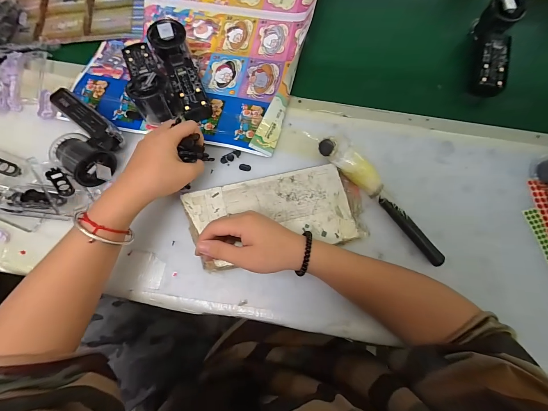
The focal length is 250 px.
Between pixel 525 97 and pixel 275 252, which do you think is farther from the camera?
pixel 525 97

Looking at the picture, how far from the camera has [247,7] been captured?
1.538 feet

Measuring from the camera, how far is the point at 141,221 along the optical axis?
0.347 m

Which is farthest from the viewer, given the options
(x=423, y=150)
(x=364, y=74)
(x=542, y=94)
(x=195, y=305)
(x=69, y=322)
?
(x=542, y=94)

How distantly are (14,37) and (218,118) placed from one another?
438mm

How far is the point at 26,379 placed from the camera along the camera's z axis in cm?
20.5

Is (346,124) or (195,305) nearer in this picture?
(195,305)

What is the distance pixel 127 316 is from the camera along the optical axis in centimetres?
42.5

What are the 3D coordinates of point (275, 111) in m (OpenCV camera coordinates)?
(0.002, -0.144, 0.377)

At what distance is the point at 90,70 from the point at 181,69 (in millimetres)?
180

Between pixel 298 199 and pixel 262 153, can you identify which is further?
pixel 262 153

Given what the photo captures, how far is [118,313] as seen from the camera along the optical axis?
420mm

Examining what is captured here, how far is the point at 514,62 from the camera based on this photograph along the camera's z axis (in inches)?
28.67

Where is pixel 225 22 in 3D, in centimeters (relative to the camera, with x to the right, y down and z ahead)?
(-9.0, -33.9, 45.9)

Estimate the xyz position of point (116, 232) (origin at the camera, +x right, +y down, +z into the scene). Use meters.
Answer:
(-0.170, 0.029, 0.267)

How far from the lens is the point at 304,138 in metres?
0.379

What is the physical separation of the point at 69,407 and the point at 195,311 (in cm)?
13.7

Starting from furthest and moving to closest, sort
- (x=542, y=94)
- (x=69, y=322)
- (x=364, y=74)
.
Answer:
1. (x=542, y=94)
2. (x=364, y=74)
3. (x=69, y=322)

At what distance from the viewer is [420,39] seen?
0.393 metres

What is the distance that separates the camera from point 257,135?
1.229 feet

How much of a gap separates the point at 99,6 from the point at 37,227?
0.433 metres

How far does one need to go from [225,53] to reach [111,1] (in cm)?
26.2

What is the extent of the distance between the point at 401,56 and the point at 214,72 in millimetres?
307
